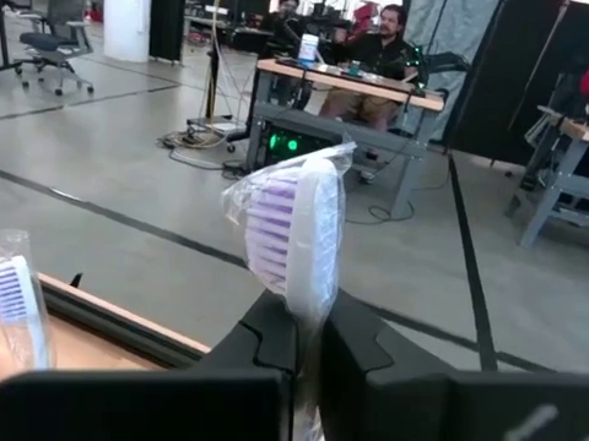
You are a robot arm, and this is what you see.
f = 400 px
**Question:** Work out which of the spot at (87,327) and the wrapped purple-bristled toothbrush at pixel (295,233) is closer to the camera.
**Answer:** wrapped purple-bristled toothbrush at pixel (295,233)

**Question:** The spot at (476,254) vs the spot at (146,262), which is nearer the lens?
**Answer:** spot at (146,262)

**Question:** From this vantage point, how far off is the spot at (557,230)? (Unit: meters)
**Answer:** 3.43

